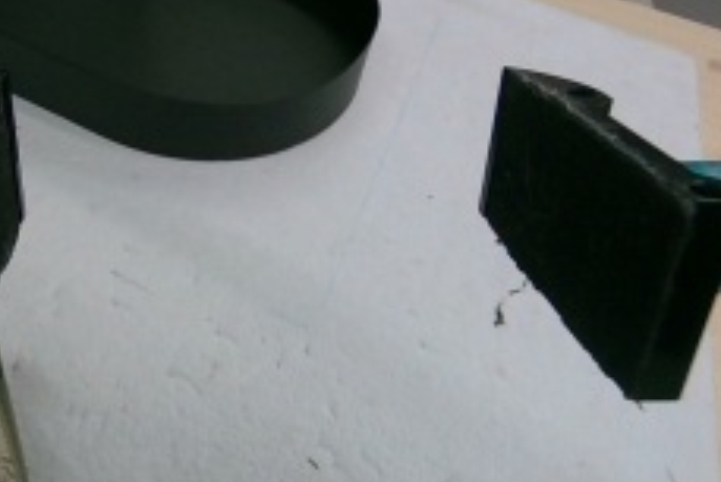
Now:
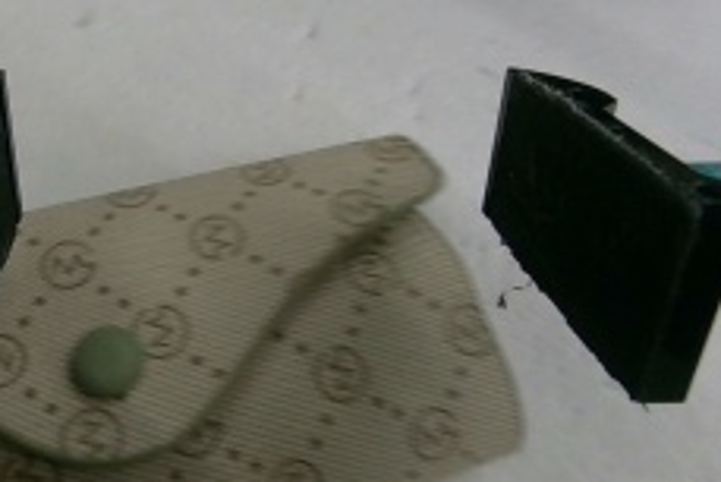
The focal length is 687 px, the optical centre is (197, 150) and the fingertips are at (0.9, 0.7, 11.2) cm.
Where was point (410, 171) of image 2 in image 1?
out of view
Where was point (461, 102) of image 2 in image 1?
[90, 299]
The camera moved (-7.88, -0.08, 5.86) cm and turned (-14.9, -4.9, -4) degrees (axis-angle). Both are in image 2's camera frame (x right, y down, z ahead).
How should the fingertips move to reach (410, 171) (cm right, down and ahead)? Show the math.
Same point in image 1: out of view, so can't triangulate
Depth by eye ≈ 12.0 cm
Right of the camera = (x − centre x) × depth / focal length = (410 − 197) × 12.0 / 687 = 3.7 cm
Down from the camera = (y − centre y) × depth / focal length = (171 − 150) × 12.0 / 687 = 0.4 cm
Offset = (right, down, depth) − fingertips = (3.7, 0.4, 12.0) − (0.9, 0.7, 11.2) = (2.8, -0.3, 0.8) cm
Would closing now pinch that exact spot? maybe
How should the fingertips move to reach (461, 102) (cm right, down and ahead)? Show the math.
Same point in image 1: (90, 299)
Lens distortion: small
With the camera's turn undone = (90, 299) rotated by (14.9, 4.9, 4) degrees = (148, 112)
Parallax in x = 148 − 461 = -313 px
Pixels from centre = 148 − 197 = -49 px
Depth = (focal length × move right − pixels from centre × move ahead) / parallax = (687 × (-7.88) − (-49) × 5.86) / (-313) = (-5413.56 − (-287.14)) / (-313) = -5126.42 / (-313) = 16.4 cm
Right of the camera = (x − centre x) × depth / focal length = (461 − 197) × 16.4 / 687 = 6.3 cm
Down from the camera = (y − centre y) × depth / focal length = (102 − 150) × 16.4 / 687 = -1.1 cm
Offset = (right, down, depth) − fingertips = (6.3, -1.1, 16.4) − (0.9, 0.7, 11.2) = (5.4, -1.8, 5.2) cm
Would closing now pinch that exact spot? no
